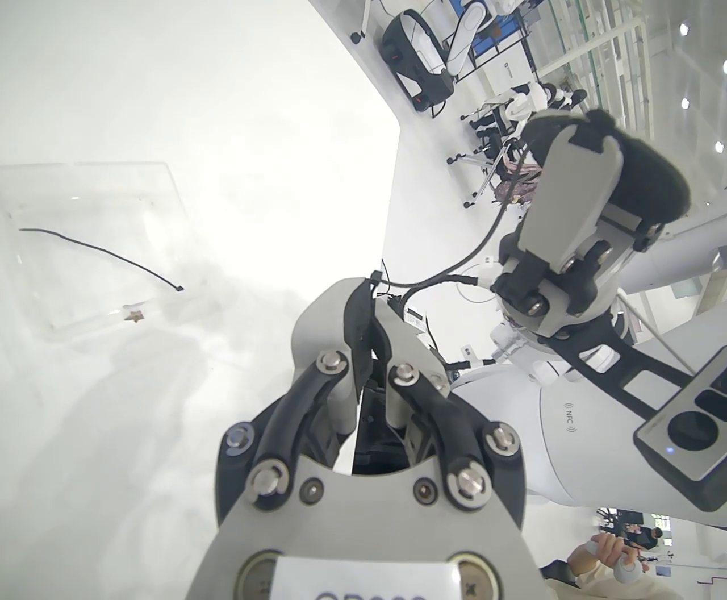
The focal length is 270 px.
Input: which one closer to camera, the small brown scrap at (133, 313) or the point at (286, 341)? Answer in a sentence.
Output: The small brown scrap at (133, 313) is nearer the lens.
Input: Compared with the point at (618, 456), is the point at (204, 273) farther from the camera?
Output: no
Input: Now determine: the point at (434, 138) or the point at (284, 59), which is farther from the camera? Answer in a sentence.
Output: The point at (434, 138) is further away.
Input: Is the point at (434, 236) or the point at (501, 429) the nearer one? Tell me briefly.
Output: The point at (501, 429), it seems.
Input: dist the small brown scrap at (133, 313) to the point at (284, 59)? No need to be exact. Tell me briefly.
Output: About 381 mm apart.
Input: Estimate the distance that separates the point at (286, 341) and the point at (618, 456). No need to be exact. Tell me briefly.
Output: Roughly 425 mm.
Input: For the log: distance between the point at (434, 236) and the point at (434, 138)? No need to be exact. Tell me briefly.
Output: Around 1098 mm, point to point.
